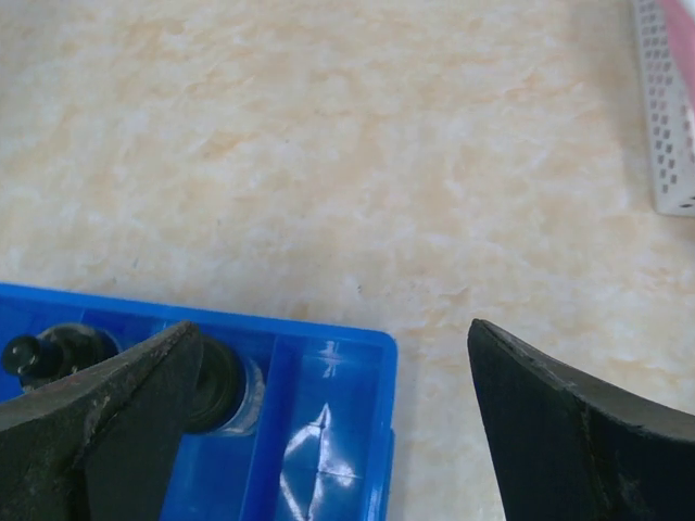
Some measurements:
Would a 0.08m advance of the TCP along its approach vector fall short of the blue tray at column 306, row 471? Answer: no
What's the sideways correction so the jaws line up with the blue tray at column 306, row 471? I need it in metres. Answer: 0.028 to the left
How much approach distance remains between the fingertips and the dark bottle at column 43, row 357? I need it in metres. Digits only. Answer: 0.058
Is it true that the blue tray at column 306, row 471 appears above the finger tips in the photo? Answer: no
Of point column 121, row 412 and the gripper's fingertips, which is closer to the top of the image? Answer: the gripper's fingertips
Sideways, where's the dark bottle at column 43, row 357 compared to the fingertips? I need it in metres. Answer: 0.179 to the left
